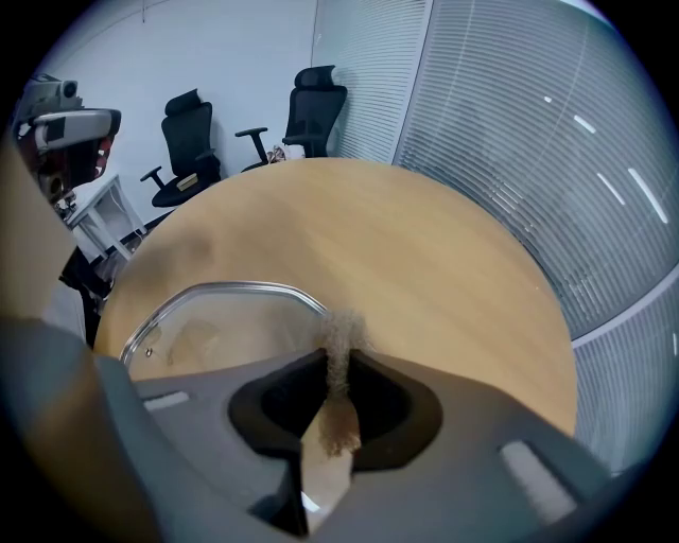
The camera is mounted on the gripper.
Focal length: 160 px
Input: Which is the closer of the two, the spot at pixel [353, 167] or the spot at pixel [465, 303]? Tell me briefly.
Output: The spot at pixel [465, 303] is closest.
Input: How far is the spot at pixel [372, 329] from me, looking through this camera? Tell me briefly.
Output: Its depth is about 0.155 m.
Input: Has the spot at pixel [291, 272] got more than 0.3 m of space between it and the camera? (Y/N)
Output: N
Input: How far away does the spot at pixel [227, 237] sit from the point where this was shot? Tell me briefly.
Output: Estimated at 0.204 m.
Input: How far off is the spot at pixel [378, 300] from whoever took this picture? Tell me briefly.
Output: Somewhere near 0.174 m.
Input: How far away does the spot at pixel [308, 313] sit from the point where this was shot? Tell me briefly.
Output: 0.156 m from the camera.
